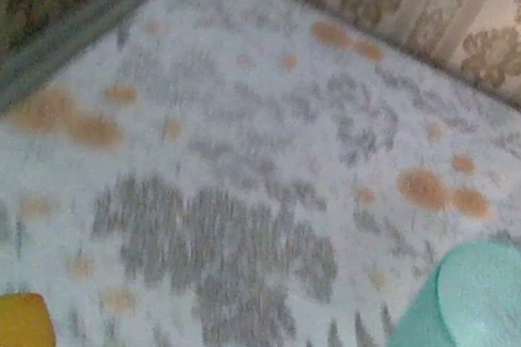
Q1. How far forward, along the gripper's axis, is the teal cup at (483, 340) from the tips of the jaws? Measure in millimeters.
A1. 135 mm

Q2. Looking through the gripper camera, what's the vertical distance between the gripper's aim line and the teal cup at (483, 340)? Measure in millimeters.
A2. 158 mm down

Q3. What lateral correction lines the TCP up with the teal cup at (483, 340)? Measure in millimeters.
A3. 78 mm to the right

